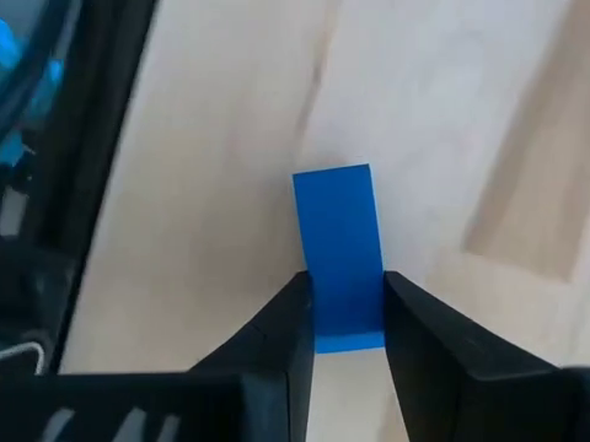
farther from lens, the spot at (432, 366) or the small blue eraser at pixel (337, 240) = small blue eraser at pixel (337, 240)
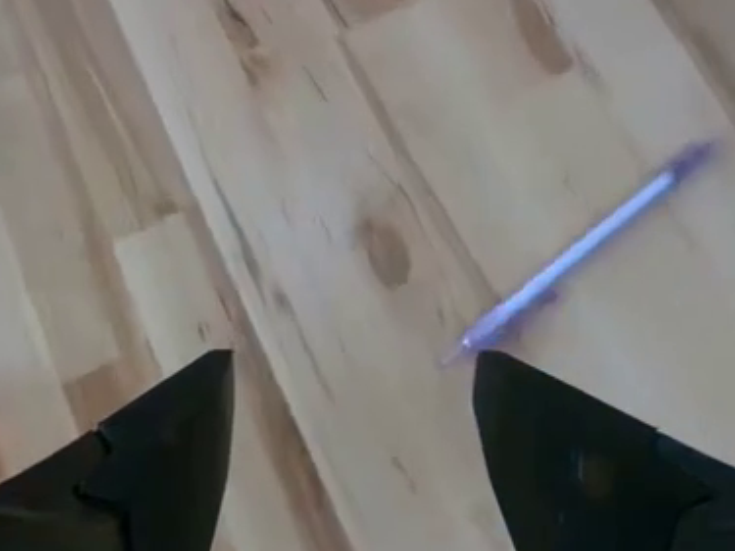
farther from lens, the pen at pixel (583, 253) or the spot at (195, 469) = pen at pixel (583, 253)
